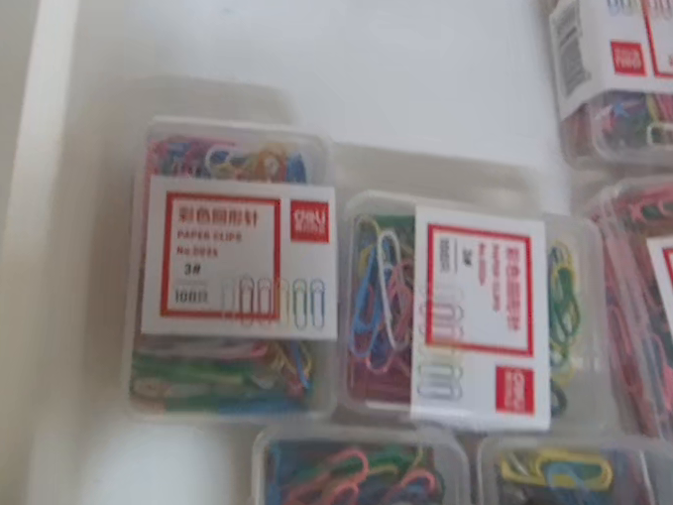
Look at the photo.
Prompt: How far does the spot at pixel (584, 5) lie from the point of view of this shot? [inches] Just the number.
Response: 8.1

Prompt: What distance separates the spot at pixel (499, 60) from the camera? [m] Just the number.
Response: 0.218

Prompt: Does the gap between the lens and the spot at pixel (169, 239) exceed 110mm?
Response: yes

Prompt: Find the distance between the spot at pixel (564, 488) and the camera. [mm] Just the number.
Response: 180

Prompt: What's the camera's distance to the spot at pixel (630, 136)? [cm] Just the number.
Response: 20.5

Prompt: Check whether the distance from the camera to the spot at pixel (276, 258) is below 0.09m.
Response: no

